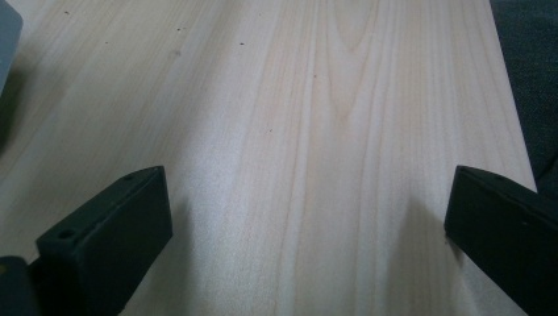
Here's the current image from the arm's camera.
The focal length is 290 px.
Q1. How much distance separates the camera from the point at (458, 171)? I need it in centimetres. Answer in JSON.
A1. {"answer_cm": 7.5}

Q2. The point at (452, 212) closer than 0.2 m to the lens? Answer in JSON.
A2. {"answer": true}

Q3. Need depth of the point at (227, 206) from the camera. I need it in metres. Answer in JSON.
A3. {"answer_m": 0.101}

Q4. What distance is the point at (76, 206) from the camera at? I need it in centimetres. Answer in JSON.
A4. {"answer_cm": 10.0}

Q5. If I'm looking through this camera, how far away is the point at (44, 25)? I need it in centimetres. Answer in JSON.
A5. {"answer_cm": 14.1}

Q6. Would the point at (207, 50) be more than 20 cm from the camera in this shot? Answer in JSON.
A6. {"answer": false}

